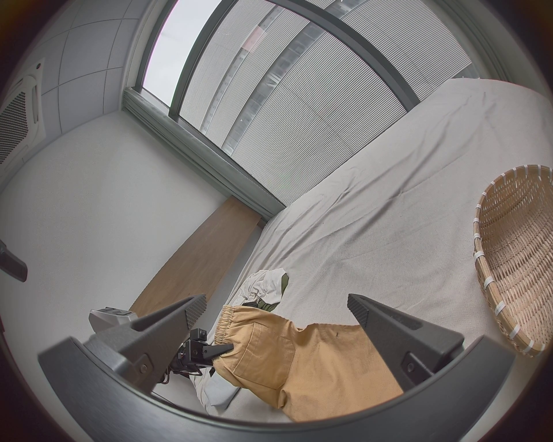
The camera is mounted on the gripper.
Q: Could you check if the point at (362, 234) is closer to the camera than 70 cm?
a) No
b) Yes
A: b)
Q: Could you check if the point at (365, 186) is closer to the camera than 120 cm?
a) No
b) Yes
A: b)
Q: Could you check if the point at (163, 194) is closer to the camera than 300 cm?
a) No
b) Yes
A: b)
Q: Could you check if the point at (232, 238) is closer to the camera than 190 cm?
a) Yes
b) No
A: a)
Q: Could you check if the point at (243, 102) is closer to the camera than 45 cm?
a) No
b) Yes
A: a)
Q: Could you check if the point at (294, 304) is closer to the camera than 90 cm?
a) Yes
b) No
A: a)
